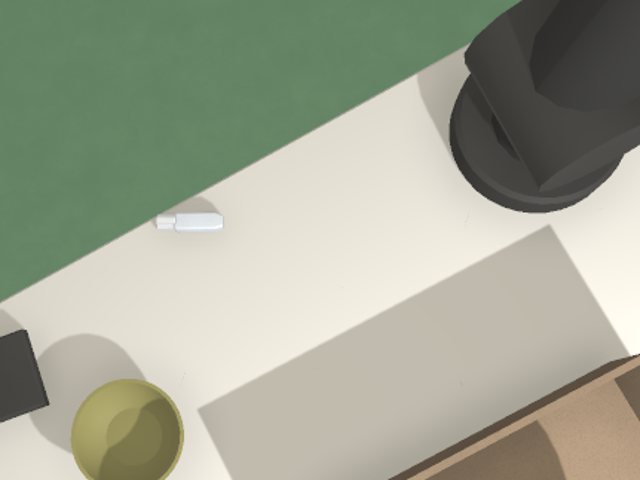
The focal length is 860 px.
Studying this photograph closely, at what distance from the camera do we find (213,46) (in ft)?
5.381

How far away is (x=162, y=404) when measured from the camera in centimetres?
65.5

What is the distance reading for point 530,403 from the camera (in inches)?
26.58

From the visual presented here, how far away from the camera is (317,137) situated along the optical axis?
72.2 cm

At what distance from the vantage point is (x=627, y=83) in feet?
1.770

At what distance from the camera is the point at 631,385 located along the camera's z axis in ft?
2.136

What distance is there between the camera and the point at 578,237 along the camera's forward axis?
2.316ft
